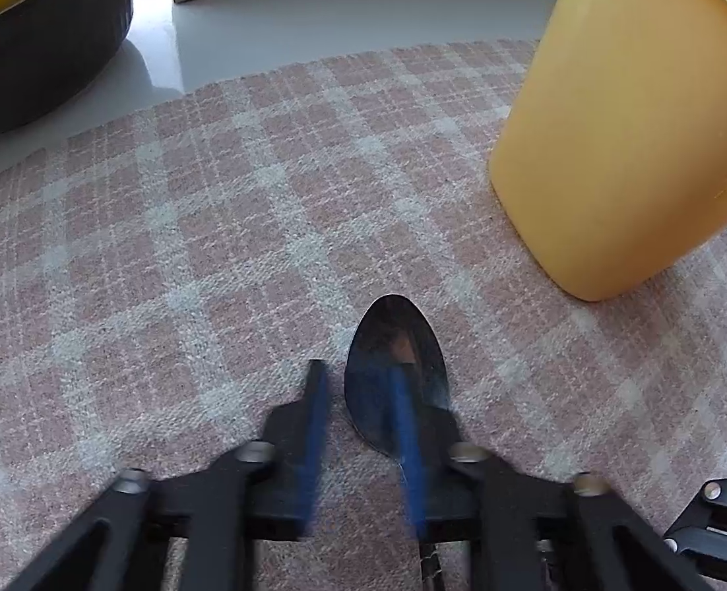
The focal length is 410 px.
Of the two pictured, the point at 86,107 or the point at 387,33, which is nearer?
the point at 86,107

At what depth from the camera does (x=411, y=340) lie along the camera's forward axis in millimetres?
129

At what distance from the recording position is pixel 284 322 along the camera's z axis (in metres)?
0.136

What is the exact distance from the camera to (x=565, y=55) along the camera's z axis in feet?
0.348

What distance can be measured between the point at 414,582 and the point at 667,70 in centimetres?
16.7

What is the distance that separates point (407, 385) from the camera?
10.6cm

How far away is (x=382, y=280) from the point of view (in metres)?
0.149

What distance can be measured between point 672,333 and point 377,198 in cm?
16.5

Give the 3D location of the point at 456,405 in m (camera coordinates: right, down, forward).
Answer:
(0.032, 0.038, 0.134)

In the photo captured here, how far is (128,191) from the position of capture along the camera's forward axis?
0.479 ft

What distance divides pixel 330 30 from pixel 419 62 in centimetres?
6.4

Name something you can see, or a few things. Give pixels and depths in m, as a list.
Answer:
- pink checked cloth (126,250): 0.136 m
- steel spoon (396,370): 0.116 m
- yellow utensil bucket (654,132): 0.087 m

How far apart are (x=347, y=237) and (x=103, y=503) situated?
0.401ft

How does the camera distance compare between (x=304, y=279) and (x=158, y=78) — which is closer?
(x=304, y=279)

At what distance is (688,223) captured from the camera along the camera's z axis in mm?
97

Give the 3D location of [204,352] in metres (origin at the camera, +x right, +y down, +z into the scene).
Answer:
(-0.053, 0.019, 0.126)

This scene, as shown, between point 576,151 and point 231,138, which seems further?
point 231,138

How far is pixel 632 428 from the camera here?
13.9 cm
